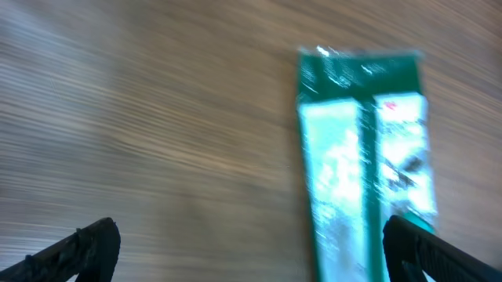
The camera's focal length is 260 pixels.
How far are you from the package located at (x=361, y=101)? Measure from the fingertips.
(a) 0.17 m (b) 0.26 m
(a) 0.17 m
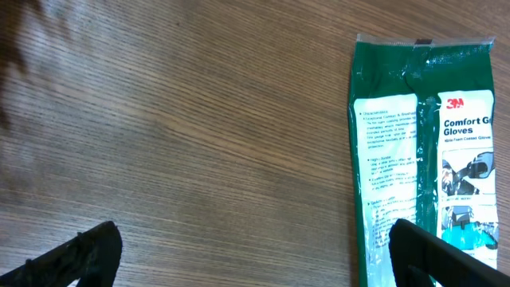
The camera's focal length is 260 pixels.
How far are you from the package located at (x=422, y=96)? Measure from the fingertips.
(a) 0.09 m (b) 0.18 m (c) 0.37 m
(b) 0.18 m
